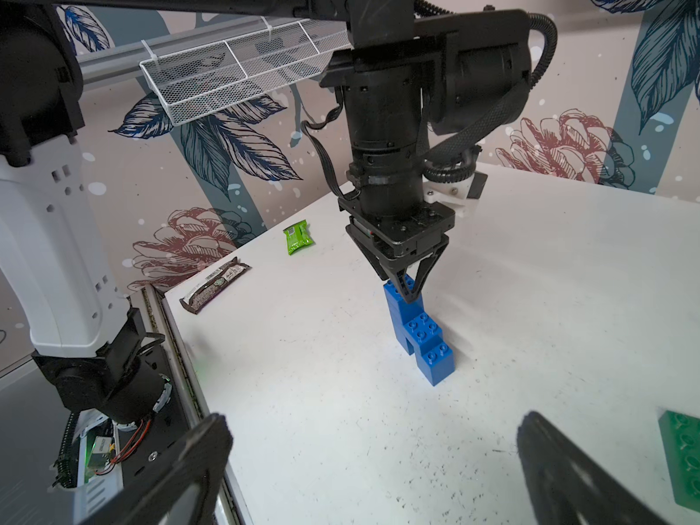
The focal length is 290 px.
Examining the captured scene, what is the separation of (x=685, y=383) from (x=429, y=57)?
1.219 ft

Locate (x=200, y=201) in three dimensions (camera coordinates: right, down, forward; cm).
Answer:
(-32.3, -12.6, 67.5)

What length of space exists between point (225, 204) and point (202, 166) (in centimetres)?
8.8

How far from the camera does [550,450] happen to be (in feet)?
0.25

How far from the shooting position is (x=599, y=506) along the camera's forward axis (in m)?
0.06

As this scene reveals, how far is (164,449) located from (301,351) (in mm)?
183

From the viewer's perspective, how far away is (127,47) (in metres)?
0.49

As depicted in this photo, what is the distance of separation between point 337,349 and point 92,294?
0.27 meters

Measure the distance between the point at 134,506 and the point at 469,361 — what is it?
1.123 ft

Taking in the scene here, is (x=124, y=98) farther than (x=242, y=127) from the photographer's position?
No

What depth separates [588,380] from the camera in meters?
0.29

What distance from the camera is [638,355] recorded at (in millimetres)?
293

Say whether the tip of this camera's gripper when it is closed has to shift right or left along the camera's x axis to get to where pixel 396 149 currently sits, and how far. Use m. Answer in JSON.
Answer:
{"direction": "right", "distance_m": 0.026}

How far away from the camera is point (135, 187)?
23.76 inches

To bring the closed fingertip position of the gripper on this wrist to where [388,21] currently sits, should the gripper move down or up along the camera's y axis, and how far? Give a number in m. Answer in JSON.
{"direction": "up", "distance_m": 0.175}

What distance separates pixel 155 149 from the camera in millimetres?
600

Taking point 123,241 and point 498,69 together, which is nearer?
point 498,69

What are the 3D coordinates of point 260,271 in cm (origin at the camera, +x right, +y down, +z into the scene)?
(-17.3, 1.7, 59.7)

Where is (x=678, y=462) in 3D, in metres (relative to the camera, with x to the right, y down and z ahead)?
(0.263, 0.150, 0.216)

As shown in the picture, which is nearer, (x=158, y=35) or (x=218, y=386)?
(x=218, y=386)

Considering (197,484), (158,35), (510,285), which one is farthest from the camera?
(158,35)

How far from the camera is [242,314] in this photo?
518 millimetres

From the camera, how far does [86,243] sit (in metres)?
0.29

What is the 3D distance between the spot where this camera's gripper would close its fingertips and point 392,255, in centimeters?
16.1

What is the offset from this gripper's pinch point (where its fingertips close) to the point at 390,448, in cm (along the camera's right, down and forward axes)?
(3.4, 12.9, 20.7)

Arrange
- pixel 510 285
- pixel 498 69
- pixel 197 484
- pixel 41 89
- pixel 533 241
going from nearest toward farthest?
pixel 197 484
pixel 498 69
pixel 41 89
pixel 510 285
pixel 533 241

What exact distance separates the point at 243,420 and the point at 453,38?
0.42 metres
